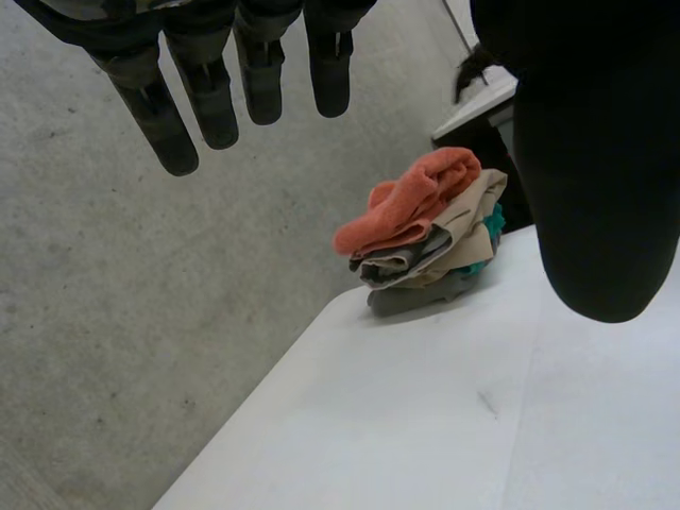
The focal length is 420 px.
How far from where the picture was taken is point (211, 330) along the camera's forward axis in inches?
30.78

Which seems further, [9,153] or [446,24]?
[446,24]

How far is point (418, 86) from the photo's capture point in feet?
5.904

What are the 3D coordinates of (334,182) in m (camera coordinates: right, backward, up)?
(-0.020, -1.183, 0.216)

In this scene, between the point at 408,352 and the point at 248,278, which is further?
the point at 248,278

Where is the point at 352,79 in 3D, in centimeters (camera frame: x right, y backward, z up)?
(3.8, -142.3, 61.4)

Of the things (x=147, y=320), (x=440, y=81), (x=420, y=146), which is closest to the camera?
(x=147, y=320)

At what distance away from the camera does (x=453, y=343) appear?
0.537 meters

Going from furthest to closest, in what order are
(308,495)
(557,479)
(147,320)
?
(147,320) → (308,495) → (557,479)

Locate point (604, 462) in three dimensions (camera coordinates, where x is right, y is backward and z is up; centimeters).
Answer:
(18.7, -29.4, -14.5)

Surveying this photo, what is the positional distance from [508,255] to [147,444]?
645 millimetres

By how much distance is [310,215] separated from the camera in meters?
1.073

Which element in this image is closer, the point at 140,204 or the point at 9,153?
the point at 9,153

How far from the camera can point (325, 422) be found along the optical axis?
21.56 inches

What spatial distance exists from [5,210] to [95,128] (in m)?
0.214

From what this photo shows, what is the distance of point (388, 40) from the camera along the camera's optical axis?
5.656 feet

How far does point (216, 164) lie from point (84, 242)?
0.330 m

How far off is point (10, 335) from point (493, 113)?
1610 millimetres

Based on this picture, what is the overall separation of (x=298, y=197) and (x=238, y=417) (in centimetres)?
54.7

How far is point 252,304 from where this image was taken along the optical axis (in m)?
0.864

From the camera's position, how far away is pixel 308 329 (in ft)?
3.039

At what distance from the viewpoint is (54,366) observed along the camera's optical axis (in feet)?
1.939

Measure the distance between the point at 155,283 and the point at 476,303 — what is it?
538 millimetres
